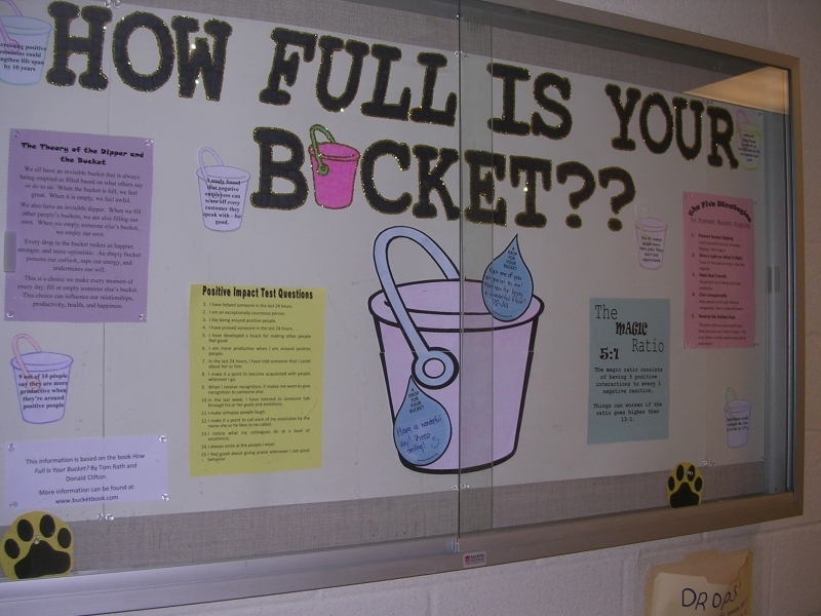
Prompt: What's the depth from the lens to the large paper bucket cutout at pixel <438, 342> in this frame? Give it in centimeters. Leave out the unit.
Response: 143.2

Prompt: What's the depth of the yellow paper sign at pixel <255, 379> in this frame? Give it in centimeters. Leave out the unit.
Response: 130.7

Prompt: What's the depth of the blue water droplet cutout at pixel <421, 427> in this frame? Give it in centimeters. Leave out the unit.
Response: 141.5

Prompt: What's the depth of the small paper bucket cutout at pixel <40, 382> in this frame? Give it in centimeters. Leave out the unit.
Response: 121.5

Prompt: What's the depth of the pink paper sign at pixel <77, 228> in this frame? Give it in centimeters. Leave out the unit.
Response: 123.2

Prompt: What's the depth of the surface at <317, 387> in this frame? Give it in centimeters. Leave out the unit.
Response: 134.9

